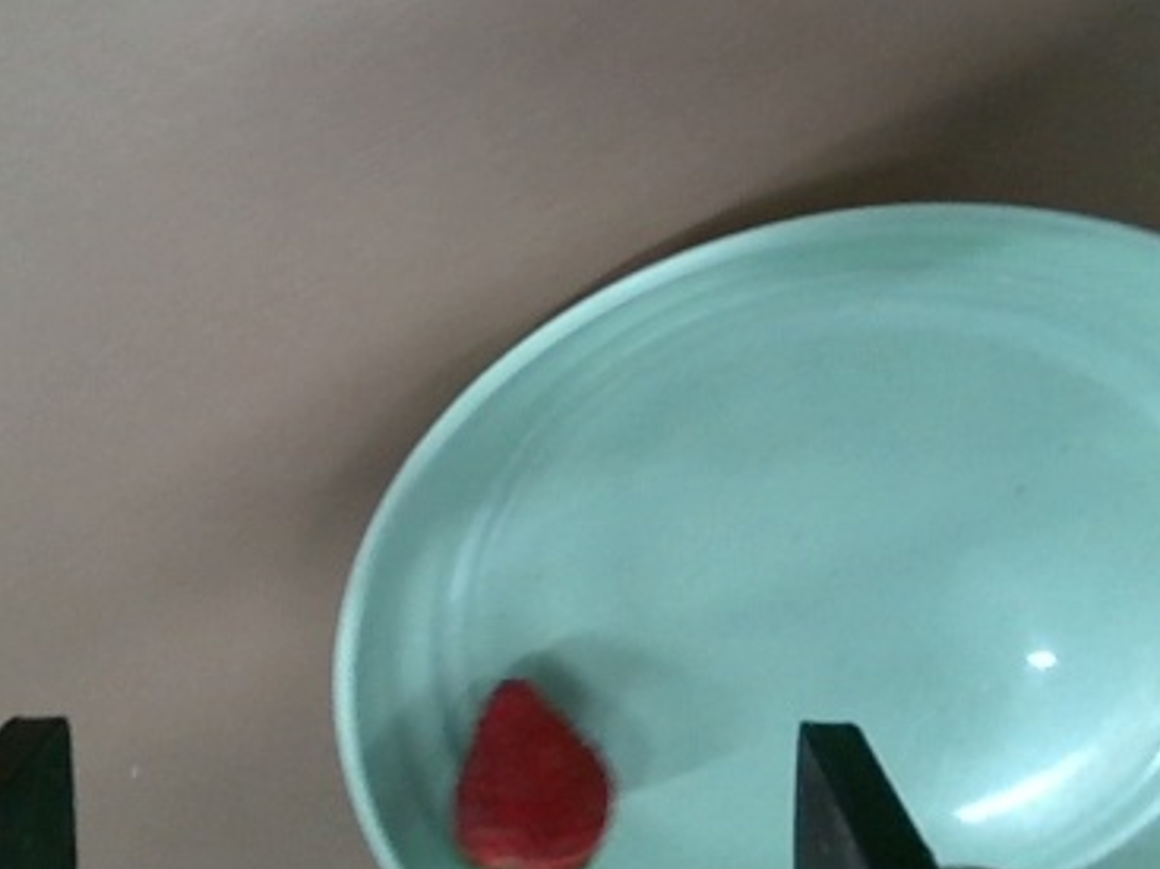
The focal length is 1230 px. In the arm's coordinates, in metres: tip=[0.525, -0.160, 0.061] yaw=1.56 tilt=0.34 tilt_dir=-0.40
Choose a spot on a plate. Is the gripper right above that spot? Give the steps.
Plate: pixel (1142, 494)
Spot straight below the gripper: (503, 493)
Error right in the picture ≈ 0.111 m
Error up in the picture ≈ 0.003 m
Picture right, in the arm's axes = (cos(yaw), sin(yaw)) = (cos(1.56), sin(1.56)) = (0.011, 1.000)
Picture up, in the arm's axes = (-sin(yaw), cos(yaw)) = (-1.000, 0.011)
Move = error right × picture right + error up × picture up = 0.111 × (0.011, 1.000) + 0.003 × (-1.000, 0.011) = (-0.002, 0.111) m
New position = tip + move = (0.525, -0.160) + (-0.002, 0.111) = (0.523, -0.049) m
Length of the move = √((-0.002)² + 0.111²) = 0.111 m
Lined up (within 0.02 m)? 0.111 ≥ 0.02, so no
